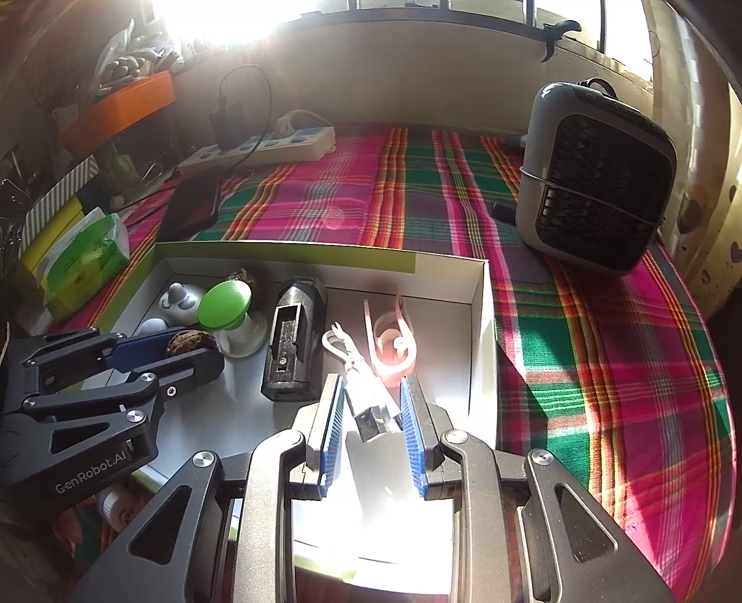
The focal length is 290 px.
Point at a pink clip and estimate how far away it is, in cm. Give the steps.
Pixel: (393, 350)
Opposite edges: (387, 312), (397, 386)
Span in pixels = sqrt((397 - 387)**2 + (386 - 312)**2) = 75 px
Physical span ~ 3.8 cm
Depth = focal length * physical span / span in pixels = 290 * 3.8 / 75 = 14.7 cm
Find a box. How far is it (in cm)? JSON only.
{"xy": [372, 535], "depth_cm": 9.5}
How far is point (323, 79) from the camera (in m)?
0.355
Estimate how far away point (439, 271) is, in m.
0.148
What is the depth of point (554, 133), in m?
0.119
